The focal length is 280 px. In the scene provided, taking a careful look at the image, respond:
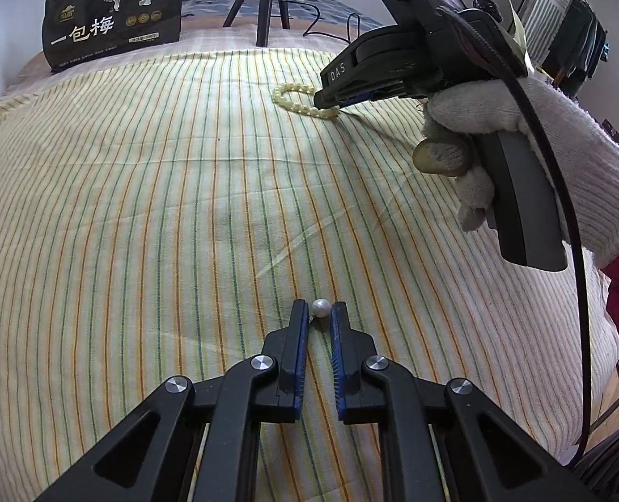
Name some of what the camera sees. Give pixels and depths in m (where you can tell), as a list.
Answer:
- bracelet (298, 100)
- small white pearl (321, 307): 0.122 m

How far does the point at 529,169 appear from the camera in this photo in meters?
0.10

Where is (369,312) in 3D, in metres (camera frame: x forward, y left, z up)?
(0.129, -0.029, -0.030)

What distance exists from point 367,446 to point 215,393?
74 mm

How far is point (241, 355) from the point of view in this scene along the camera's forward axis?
0.354 ft

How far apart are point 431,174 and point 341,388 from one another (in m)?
0.18

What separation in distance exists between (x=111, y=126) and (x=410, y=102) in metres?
0.30

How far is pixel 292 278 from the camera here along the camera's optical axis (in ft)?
0.43

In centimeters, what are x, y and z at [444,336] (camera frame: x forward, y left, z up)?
(12.8, -7.1, -4.6)

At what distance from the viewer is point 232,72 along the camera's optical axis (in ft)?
0.76

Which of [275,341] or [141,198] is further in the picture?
[141,198]

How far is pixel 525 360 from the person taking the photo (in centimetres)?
12.7

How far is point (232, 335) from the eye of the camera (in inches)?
4.41

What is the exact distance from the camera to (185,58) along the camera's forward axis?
0.793ft

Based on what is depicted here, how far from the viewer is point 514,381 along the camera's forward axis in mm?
118

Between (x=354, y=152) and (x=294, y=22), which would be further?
(x=294, y=22)

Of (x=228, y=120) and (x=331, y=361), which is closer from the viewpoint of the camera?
(x=331, y=361)

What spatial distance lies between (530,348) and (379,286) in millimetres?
122
